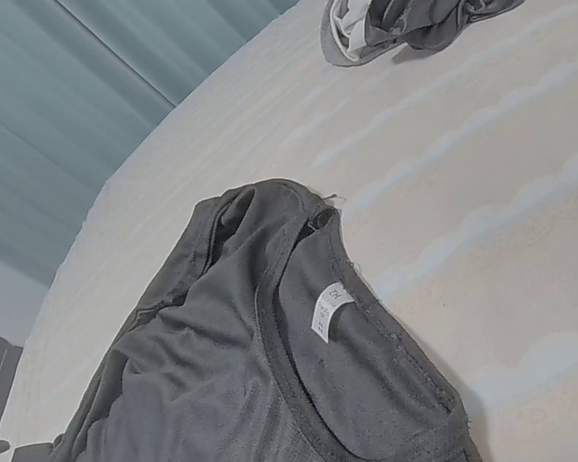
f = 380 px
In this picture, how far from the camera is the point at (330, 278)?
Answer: 21.8 centimetres.
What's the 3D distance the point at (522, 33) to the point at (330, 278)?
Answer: 24.2 centimetres.
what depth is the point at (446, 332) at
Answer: 14.8 centimetres.
